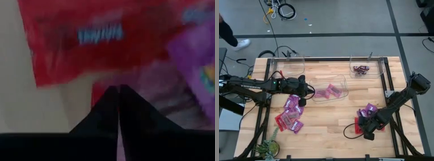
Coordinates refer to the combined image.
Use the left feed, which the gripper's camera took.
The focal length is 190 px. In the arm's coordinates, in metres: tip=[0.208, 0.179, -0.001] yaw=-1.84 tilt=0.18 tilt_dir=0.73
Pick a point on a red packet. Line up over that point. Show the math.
Red packet: at (113, 24)
Going straight down, the gripper lands at: (115, 85)
Gap right in the image ≈ -0.002 m
Gap up in the image ≈ 0.039 m
Image right, in the arm's axes = (cos(yaw), sin(yaw)) = (cos(-1.84), sin(-1.84)) = (-0.266, -0.964)
Image up, in the arm's axes = (-sin(yaw), cos(yaw)) = (0.964, -0.266)
Move = gap right × image right + gap up × image up = -0.002 × (-0.266, -0.964) + 0.039 × (0.964, -0.266) = (0.038, -0.008) m
New position = tip + move = (0.208, 0.179) + (0.038, -0.008) = (0.246, 0.171) m
Length of the move = √(0.038² + (-0.008)²) = 0.039 m
Lined up already (within 0.02 m)? 0.039 ≥ 0.02, so no
